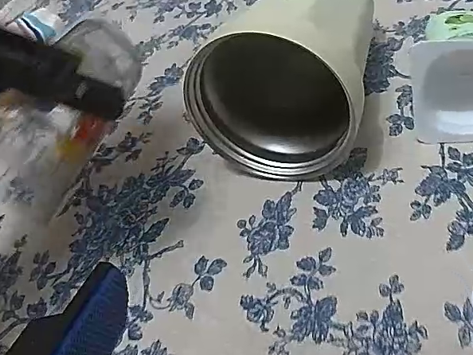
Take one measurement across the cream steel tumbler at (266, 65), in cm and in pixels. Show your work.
True span ≈ 8.4 cm
Edges: (192, 57), (364, 76)
Span in the image = √((364 − 192)² + (76 − 57)²) = 173 px
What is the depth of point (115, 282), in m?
0.110
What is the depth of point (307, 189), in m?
0.263
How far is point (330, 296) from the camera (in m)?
0.214
